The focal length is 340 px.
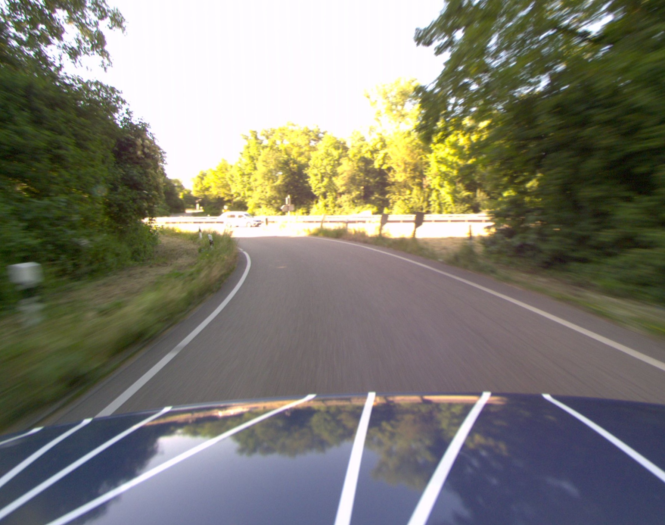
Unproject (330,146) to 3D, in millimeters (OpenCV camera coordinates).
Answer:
(-10, -27217, 77824)

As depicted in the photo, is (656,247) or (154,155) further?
(154,155)

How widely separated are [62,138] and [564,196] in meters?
13.8

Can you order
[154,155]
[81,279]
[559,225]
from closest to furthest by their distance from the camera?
[559,225]
[81,279]
[154,155]

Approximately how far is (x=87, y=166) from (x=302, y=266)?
7186mm

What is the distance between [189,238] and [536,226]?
80.5 ft

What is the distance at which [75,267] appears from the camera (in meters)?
10.2

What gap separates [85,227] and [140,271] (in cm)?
219

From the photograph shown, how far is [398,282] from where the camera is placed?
27.1 feet

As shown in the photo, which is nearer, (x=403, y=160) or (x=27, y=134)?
(x=27, y=134)

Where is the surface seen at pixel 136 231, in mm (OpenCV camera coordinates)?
(-8940, -1535, 16960)

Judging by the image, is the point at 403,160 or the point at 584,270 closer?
the point at 584,270

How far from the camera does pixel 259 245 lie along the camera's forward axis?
21130 millimetres

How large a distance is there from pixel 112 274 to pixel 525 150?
12.9 meters

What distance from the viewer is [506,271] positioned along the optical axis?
1020 centimetres

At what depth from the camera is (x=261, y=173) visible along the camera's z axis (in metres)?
70.8

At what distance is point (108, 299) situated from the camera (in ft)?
29.2

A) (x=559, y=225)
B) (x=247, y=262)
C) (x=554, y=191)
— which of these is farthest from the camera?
(x=247, y=262)

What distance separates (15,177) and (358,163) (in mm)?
63080

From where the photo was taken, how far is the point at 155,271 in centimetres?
1302

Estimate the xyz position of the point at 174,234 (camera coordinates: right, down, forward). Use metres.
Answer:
(-12.97, -2.55, 30.25)

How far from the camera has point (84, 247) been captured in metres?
9.77

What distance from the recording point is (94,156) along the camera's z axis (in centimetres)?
1244
